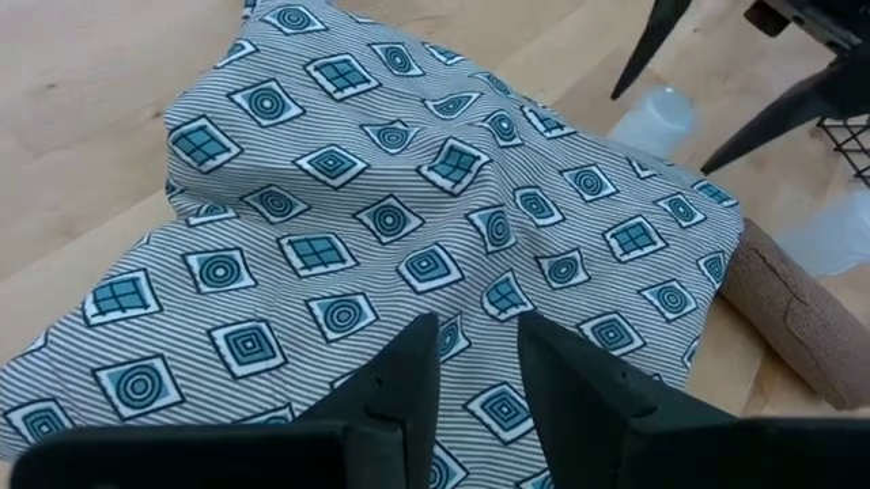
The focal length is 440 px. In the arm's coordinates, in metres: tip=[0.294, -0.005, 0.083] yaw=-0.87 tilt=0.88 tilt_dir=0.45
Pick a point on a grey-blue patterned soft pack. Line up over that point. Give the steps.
Grey-blue patterned soft pack: pixel (390, 194)
Spot straight below the gripper: (445, 356)
Error right in the picture ≈ -0.020 m
Error up in the picture ≈ 0.054 m
Picture right, in the arm's axes = (cos(yaw), sin(yaw)) = (cos(-0.87), sin(-0.87)) = (0.645, -0.764)
Picture up, in the arm's axes = (-sin(yaw), cos(yaw)) = (0.764, 0.645)
Move = error right × picture right + error up × picture up = -0.020 × (0.645, -0.764) + 0.054 × (0.764, 0.645) = (0.028, 0.050) m
Target = tip + move = (0.294, -0.005) + (0.028, 0.050) = (0.322, 0.045) m
Distance to move = √(0.028² + 0.050²) = 0.057 m
Lined up to begin with (within 0.02 m)? 0.057 ≥ 0.02, so no
